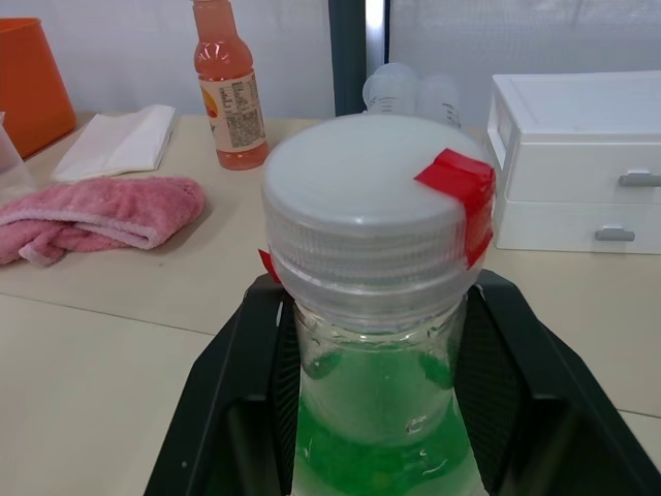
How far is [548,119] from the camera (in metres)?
0.290

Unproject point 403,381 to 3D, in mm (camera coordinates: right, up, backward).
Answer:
(13, -25, -74)

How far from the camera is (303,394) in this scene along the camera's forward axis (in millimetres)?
90

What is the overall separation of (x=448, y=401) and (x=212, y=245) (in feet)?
1.048

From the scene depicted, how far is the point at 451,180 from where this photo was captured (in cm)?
6.1

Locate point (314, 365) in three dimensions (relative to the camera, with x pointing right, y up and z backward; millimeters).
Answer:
(-3, -24, -79)

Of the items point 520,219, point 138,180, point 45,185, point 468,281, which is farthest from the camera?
point 45,185

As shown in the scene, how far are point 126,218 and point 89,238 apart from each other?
0.047 m

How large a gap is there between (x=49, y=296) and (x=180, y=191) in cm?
14.1

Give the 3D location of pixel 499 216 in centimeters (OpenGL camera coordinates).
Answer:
(13.2, 2.2, -31.8)

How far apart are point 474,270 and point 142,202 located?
1.210ft

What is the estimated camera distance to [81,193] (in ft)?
1.227

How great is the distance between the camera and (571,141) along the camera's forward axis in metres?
0.273

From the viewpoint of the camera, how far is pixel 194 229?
395 mm

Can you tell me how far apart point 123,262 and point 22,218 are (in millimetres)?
102

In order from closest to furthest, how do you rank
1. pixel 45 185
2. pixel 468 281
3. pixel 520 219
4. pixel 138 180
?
pixel 468 281 < pixel 520 219 < pixel 138 180 < pixel 45 185

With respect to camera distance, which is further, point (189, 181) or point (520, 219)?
point (189, 181)

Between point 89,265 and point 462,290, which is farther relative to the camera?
point 89,265

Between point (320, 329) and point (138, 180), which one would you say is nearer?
point (320, 329)

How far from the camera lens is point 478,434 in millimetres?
75

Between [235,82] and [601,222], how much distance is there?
14.23 inches

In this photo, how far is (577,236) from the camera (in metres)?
0.309

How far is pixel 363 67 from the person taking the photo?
63.8 cm
